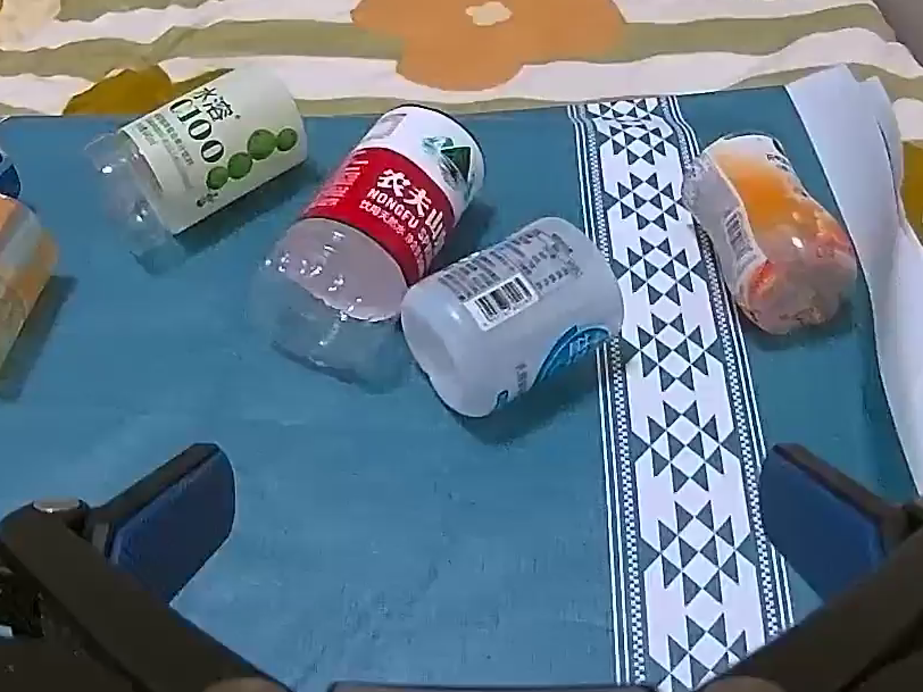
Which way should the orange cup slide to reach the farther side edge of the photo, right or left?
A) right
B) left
B
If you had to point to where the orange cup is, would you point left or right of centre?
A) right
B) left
A
